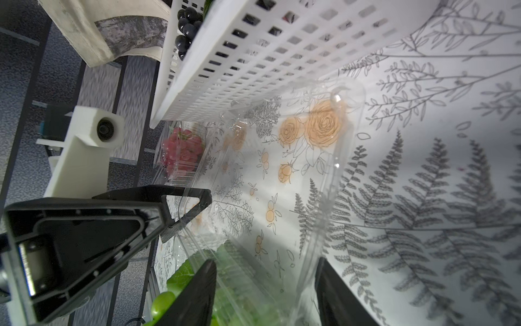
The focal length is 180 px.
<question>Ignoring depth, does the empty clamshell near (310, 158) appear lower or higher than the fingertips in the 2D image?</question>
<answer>higher</answer>
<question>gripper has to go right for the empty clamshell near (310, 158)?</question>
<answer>yes</answer>
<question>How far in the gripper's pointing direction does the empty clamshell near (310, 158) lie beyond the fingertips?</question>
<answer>8.1 cm</answer>
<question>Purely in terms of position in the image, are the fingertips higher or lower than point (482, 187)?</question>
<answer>lower</answer>
